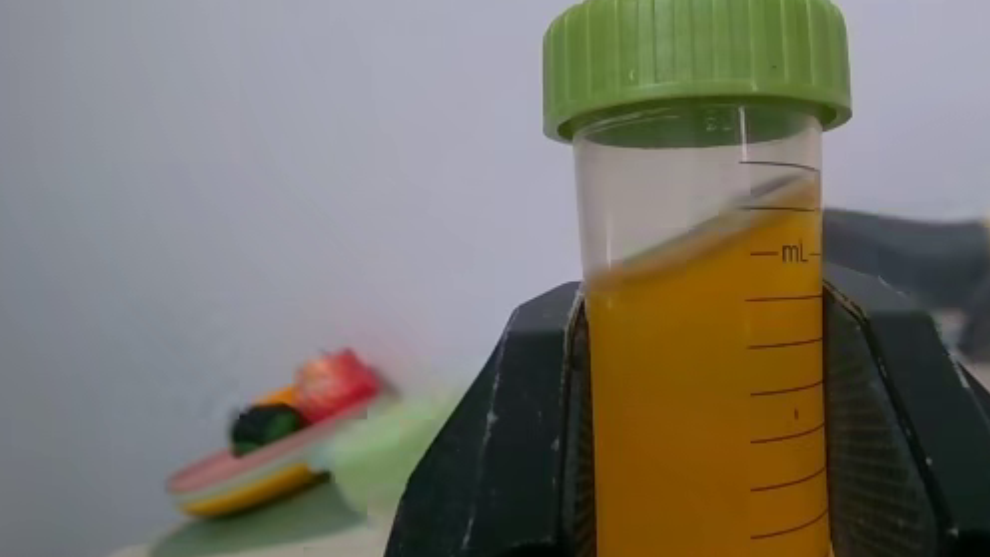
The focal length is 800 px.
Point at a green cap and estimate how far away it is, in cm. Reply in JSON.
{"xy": [713, 38], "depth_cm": 7.6}
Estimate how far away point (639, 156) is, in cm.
8.3
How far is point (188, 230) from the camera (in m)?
0.82
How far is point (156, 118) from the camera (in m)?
0.80
